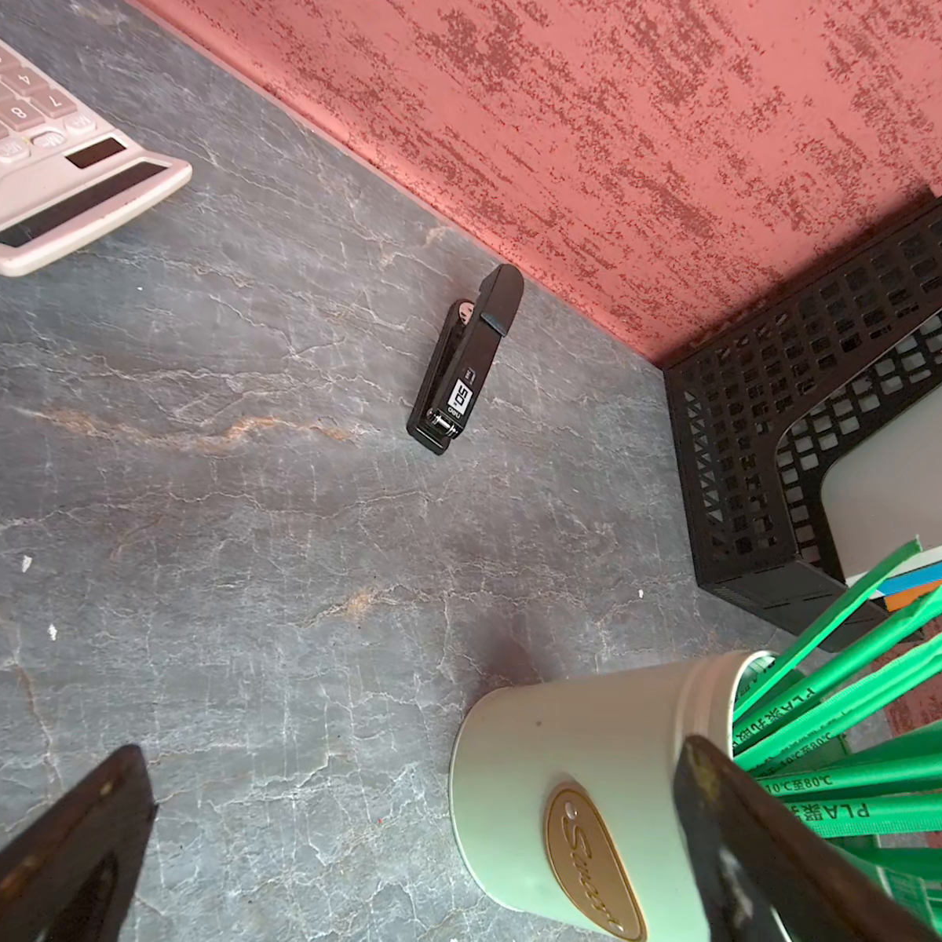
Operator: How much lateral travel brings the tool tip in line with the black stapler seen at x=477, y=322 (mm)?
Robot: Best guess: 48 millimetres right.
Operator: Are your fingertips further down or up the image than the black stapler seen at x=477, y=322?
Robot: In the image, the fingertips appear further down.
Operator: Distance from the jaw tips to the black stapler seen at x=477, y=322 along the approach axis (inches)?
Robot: About 12.6 inches along the axis.
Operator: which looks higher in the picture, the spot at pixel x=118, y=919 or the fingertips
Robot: The fingertips are higher in the picture.
